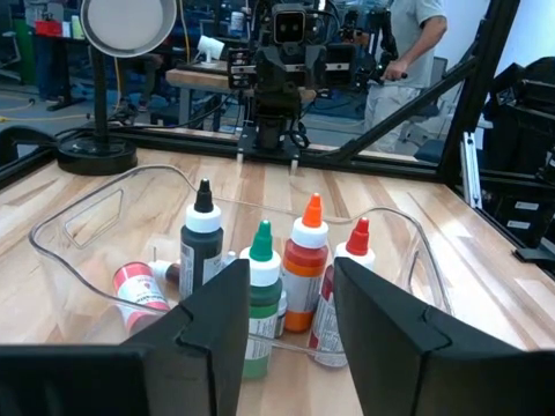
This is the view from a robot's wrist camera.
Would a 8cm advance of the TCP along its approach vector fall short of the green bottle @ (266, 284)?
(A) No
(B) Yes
(B)
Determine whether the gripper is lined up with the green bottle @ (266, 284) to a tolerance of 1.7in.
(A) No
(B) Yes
(A)
